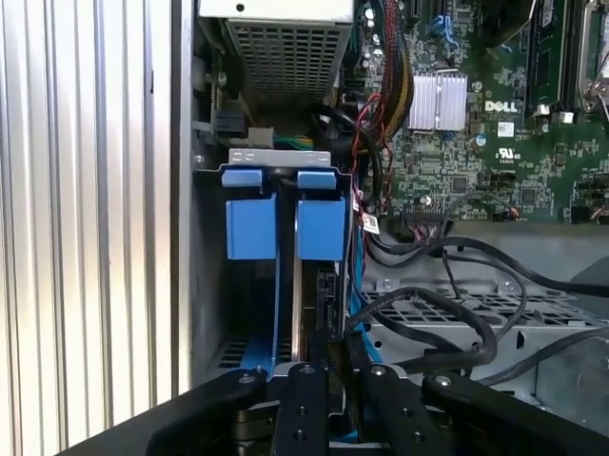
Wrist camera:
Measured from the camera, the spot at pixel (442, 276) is 32.0 cm away.
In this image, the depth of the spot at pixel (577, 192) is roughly 31.0 cm.
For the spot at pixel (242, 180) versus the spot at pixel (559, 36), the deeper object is the spot at pixel (559, 36).
